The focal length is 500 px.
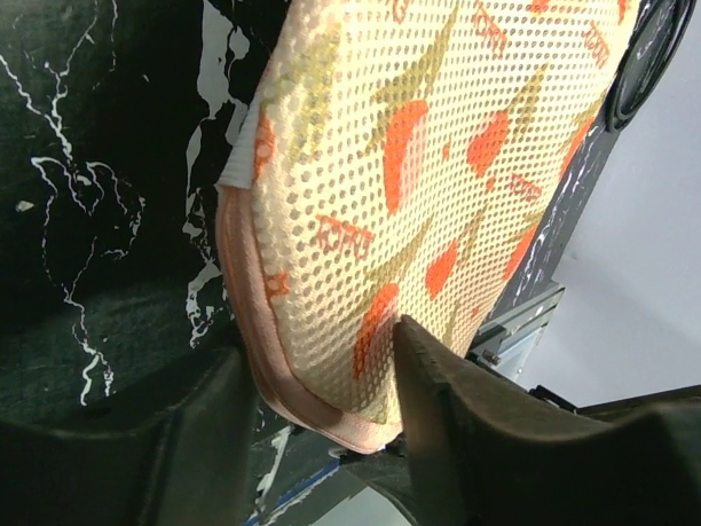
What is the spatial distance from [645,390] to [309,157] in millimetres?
656

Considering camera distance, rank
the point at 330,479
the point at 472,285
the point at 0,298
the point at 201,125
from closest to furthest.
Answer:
the point at 0,298, the point at 201,125, the point at 472,285, the point at 330,479

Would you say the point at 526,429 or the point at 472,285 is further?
the point at 472,285

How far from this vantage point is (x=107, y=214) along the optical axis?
0.136 meters

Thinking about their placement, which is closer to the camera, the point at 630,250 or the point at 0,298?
the point at 0,298

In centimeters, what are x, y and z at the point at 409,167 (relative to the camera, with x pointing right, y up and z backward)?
(1.5, 2.5, -12.9)

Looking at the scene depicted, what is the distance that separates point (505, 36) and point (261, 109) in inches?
3.31

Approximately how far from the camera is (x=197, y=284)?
0.174 metres

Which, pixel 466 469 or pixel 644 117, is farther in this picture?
pixel 644 117

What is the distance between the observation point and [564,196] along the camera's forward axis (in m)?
0.484

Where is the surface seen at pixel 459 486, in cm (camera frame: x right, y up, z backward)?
(1.7, -3.4, -7.5)

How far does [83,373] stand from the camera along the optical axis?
153 mm

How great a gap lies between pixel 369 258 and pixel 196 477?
64 millimetres

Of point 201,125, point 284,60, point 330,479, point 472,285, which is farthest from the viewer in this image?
point 330,479

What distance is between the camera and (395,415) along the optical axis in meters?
0.156

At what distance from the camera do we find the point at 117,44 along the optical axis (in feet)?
0.389

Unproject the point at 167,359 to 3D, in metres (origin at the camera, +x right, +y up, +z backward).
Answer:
(-0.067, -0.035, -0.179)

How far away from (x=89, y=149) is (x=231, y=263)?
0.183 ft

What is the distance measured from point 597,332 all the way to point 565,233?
0.169m

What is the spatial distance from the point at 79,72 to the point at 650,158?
61.5 centimetres

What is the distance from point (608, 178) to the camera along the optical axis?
0.599 m

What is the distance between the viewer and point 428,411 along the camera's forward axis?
0.099m

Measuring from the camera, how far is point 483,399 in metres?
0.083
